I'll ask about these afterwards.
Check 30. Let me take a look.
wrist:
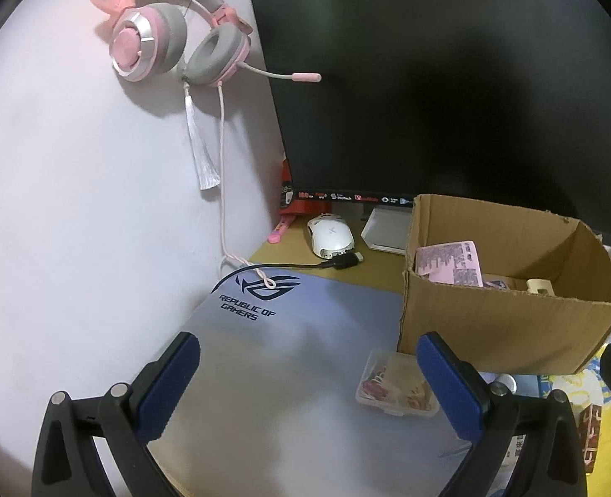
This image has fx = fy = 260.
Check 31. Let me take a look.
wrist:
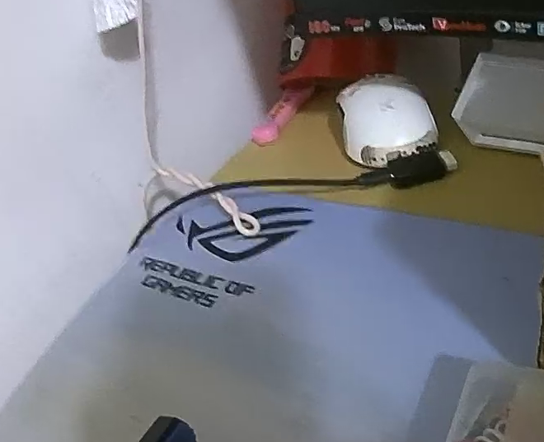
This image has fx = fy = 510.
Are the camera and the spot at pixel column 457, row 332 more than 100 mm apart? yes
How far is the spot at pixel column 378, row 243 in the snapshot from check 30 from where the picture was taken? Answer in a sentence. From the lens, the spot at pixel column 378, row 243 in the snapshot from check 30 is about 370 mm away.
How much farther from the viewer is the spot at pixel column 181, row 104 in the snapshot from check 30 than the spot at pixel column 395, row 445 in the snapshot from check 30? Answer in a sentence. Taking the spot at pixel column 395, row 445 in the snapshot from check 30 as the reference, the spot at pixel column 181, row 104 in the snapshot from check 30 is farther away by 138 mm.
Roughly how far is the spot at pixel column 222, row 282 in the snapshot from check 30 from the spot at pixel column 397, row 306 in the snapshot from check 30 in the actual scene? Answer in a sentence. The Euclidean distance from the spot at pixel column 222, row 282 in the snapshot from check 30 to the spot at pixel column 397, row 306 in the snapshot from check 30 measures 245 mm.
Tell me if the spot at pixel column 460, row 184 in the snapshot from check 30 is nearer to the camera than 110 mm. no
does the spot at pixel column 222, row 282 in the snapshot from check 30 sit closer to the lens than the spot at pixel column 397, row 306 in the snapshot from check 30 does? no
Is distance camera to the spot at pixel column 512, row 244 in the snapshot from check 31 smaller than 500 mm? yes
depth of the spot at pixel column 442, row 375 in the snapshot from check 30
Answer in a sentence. In camera coordinates, the spot at pixel column 442, row 375 in the snapshot from check 30 has a depth of 81 mm.
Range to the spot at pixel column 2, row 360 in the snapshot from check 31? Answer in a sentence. The picture puts the spot at pixel column 2, row 360 in the snapshot from check 31 at a depth of 288 mm.
